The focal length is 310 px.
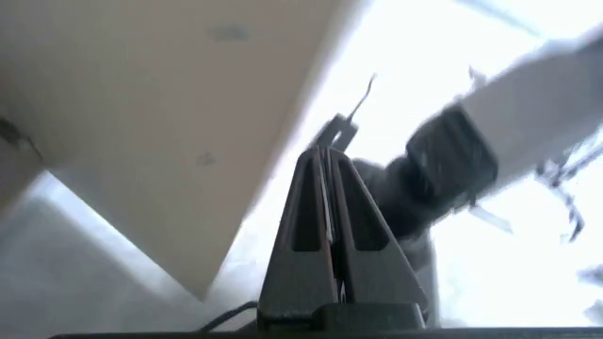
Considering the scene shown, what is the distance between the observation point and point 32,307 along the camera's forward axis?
1.833 ft

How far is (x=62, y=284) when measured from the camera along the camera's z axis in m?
0.59

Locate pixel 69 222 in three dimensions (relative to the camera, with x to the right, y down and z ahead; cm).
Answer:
(-48.7, 10.3, 63.7)

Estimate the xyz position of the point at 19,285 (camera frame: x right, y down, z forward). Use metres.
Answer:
(-0.526, 0.209, 0.565)

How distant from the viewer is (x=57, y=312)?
0.57 m

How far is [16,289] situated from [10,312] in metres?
0.04

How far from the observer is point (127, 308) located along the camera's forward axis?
608 mm

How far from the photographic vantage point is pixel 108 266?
630 millimetres

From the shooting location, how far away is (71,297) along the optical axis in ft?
1.92

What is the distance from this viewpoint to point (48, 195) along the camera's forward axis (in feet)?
2.09

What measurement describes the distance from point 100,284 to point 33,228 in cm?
17.8

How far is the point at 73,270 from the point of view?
60.5 centimetres

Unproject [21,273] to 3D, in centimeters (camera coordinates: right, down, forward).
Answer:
(-53.1, 18.9, 57.4)

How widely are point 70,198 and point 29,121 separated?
0.24 metres

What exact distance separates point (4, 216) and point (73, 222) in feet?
0.37

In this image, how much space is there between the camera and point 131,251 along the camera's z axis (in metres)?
0.66

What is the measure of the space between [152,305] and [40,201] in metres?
0.32
